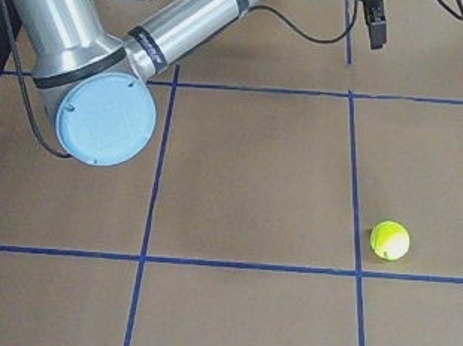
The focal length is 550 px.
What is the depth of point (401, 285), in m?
0.993
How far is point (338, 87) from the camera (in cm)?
125.2
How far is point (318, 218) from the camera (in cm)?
106.8
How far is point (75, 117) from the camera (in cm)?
62.3
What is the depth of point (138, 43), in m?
0.809
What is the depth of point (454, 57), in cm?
129.9
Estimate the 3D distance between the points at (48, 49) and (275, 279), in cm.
59.8
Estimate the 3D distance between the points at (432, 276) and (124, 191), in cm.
60.4
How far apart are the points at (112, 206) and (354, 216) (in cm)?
47.2
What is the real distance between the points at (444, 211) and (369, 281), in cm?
21.2
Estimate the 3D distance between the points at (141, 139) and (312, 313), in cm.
50.2
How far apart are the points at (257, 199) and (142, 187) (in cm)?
23.1
